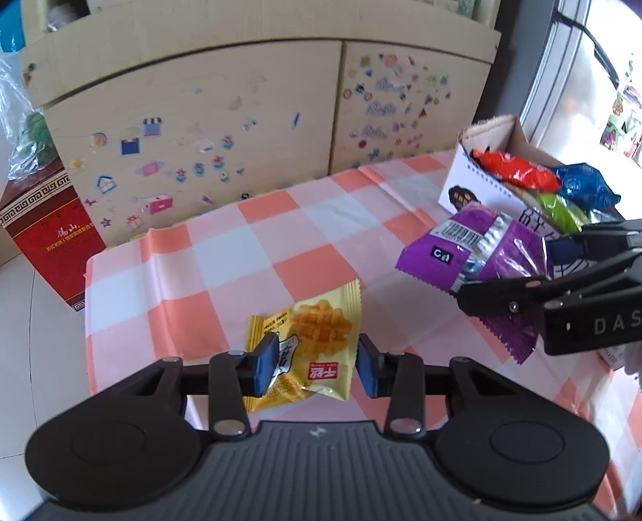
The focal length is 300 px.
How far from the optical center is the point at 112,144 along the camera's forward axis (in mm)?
189

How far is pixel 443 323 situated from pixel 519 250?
8.6 cm

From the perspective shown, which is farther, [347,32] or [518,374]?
[347,32]

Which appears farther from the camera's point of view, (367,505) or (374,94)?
(374,94)

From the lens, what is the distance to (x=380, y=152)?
14.04 inches

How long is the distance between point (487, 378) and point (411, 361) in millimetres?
28

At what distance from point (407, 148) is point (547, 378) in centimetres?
32.6

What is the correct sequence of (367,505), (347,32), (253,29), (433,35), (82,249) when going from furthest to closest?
(82,249) > (433,35) > (347,32) > (253,29) > (367,505)

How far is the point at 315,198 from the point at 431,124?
209 millimetres

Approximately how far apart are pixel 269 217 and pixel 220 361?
7.99 inches

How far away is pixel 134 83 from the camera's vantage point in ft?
0.532

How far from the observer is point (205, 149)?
0.242m

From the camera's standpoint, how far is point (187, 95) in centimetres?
19.5

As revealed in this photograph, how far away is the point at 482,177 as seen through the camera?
235 mm

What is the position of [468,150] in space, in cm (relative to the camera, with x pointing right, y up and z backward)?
(15.0, 11.8, -25.5)

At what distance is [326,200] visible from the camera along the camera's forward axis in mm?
299

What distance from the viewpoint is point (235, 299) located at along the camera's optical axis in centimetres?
21.6

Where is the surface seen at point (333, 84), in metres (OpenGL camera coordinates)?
(0.016, 0.178, -0.250)

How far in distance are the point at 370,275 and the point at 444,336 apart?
0.247ft

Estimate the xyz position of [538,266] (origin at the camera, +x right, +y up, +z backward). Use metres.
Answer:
(0.128, 0.001, -0.139)

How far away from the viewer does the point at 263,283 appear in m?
0.227

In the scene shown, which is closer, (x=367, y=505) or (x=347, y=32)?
(x=367, y=505)

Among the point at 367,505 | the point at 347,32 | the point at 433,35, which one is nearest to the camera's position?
the point at 367,505
